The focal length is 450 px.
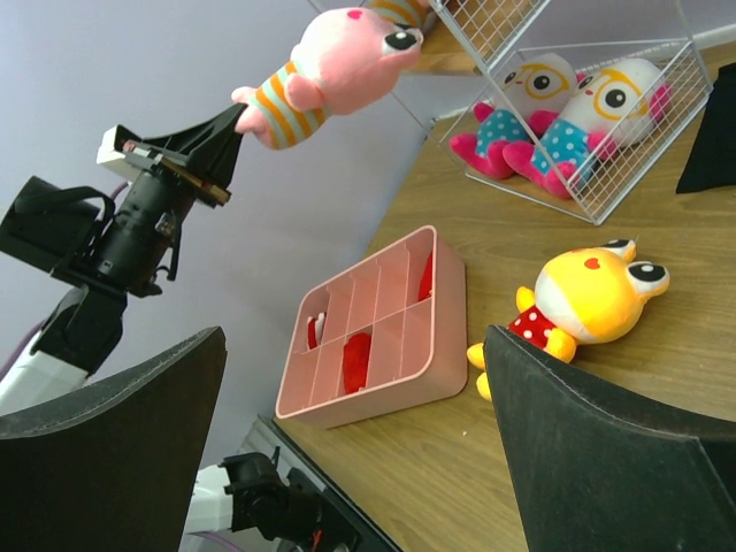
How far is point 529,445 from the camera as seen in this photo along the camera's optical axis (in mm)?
107

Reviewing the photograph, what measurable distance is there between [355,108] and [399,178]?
0.568 metres

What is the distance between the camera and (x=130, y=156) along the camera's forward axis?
1.437ft

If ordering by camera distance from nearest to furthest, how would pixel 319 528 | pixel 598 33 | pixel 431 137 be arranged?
pixel 319 528, pixel 598 33, pixel 431 137

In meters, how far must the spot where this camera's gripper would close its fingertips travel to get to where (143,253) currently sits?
0.352

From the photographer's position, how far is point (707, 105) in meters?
0.504

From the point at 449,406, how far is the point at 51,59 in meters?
0.739

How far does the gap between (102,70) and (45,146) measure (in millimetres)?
144

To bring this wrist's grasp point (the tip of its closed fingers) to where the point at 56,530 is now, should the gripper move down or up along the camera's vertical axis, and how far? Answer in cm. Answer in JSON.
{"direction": "down", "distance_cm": 2.1}

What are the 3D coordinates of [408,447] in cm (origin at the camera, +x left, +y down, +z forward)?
(-4.8, 21.6, 57.4)

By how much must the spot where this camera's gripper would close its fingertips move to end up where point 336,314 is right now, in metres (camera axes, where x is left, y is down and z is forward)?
(0.051, 0.040, 0.597)

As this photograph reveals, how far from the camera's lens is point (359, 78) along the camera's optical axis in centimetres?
41.2

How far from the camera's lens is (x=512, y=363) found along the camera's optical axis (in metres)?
0.121

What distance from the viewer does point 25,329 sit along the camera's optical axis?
0.656m

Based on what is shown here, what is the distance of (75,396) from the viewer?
0.092 metres

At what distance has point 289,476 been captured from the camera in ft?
2.351

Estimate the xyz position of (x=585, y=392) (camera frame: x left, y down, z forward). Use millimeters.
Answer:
(-43, 23, 89)

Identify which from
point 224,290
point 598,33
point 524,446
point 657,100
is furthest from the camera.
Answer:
point 224,290

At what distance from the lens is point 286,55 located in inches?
32.92

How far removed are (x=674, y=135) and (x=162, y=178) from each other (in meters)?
0.562

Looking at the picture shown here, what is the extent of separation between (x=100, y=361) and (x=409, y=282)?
387mm

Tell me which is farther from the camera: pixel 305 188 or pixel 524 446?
pixel 305 188

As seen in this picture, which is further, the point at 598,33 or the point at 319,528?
the point at 598,33

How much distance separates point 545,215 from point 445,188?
0.815 ft

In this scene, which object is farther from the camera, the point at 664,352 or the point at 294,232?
the point at 294,232

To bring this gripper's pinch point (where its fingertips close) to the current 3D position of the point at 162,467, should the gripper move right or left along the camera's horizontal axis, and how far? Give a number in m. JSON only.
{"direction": "left", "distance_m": 0.043}

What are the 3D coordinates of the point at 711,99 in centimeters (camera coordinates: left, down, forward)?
(-38.4, -20.2, 50.3)
